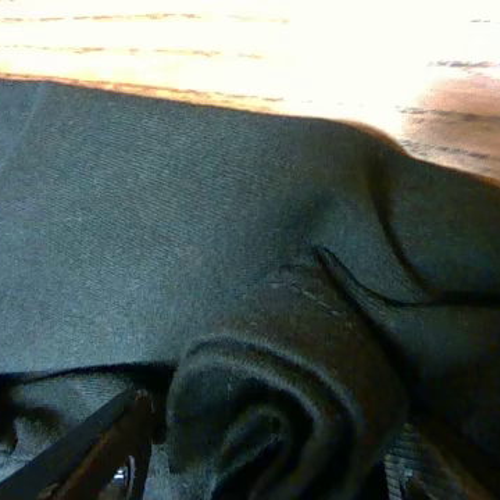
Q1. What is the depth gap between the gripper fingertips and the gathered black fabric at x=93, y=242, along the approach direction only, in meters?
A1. 0.029

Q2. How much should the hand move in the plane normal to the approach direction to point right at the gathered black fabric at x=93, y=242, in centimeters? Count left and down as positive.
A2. [+4.2, -2.7]

